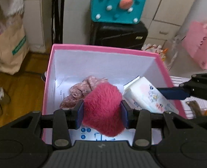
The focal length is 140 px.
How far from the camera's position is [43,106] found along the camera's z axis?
5.71 inches

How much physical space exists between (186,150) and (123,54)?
0.688 feet

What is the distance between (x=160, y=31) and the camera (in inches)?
41.71

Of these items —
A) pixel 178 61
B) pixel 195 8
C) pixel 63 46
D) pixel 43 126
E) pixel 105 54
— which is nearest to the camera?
pixel 43 126

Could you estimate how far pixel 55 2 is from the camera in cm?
85.5

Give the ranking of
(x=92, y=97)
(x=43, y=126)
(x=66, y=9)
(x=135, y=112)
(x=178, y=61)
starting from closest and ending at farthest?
(x=43, y=126) < (x=135, y=112) < (x=92, y=97) < (x=66, y=9) < (x=178, y=61)

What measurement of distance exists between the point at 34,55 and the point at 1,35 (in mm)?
542

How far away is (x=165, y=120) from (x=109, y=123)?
0.222 feet

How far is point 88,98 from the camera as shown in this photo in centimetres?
14.8

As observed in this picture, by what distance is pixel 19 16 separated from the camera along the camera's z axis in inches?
28.46

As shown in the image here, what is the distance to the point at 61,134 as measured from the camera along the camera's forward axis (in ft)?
0.224

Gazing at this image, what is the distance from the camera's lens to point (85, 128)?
0.734 feet

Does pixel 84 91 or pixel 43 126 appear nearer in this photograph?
pixel 43 126

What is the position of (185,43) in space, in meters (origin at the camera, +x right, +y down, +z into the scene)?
(0.658, -0.307, 0.912)

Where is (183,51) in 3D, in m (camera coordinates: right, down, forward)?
(0.702, -0.266, 1.035)

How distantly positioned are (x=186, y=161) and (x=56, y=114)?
0.292ft

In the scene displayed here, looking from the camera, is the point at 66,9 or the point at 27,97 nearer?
the point at 66,9

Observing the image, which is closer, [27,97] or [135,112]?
[135,112]

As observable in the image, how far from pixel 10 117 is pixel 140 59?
94.3 centimetres

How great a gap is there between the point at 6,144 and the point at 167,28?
1.266 m

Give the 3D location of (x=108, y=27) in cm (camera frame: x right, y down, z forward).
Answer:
(2.8, -30.9, 70.7)

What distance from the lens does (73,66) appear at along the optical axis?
9.72 inches

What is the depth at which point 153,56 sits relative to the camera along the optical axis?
25.1cm
